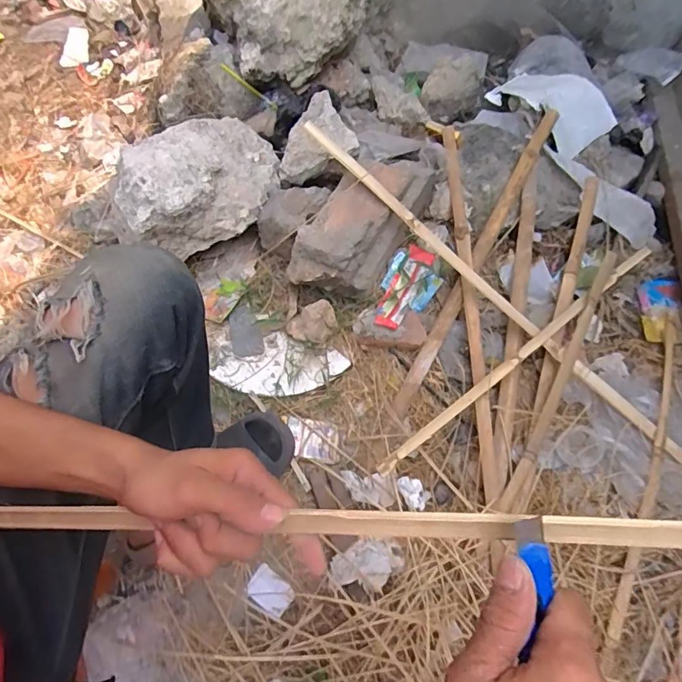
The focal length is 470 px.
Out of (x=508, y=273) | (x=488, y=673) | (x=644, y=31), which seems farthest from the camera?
(x=644, y=31)

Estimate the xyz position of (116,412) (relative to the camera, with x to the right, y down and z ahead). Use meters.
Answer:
(-0.204, 0.064, 0.407)

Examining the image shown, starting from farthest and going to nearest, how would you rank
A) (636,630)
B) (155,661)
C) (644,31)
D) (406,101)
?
(644,31), (406,101), (636,630), (155,661)

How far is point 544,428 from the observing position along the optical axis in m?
0.835

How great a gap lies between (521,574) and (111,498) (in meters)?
0.271

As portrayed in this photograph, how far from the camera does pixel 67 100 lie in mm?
1093

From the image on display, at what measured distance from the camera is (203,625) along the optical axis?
2.320 feet

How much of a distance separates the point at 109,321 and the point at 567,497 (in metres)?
0.755

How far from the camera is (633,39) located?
1253 mm

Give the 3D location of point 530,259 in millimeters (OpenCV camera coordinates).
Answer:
(373, -167, 968)

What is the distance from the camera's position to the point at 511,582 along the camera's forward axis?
25.3 cm

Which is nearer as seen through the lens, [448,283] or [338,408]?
[338,408]

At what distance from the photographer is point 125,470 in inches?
12.47

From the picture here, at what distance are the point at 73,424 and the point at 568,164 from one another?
1.143m

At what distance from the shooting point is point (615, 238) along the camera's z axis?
1.053 m

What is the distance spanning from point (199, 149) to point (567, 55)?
960 millimetres

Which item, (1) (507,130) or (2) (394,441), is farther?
(1) (507,130)

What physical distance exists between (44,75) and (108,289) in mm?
1147

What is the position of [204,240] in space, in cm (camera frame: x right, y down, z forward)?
(-26.2, -19.3, 86.0)

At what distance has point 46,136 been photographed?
104.5 centimetres

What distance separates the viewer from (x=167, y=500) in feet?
0.968

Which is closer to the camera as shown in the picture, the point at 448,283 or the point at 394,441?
the point at 394,441

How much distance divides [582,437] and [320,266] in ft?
1.740
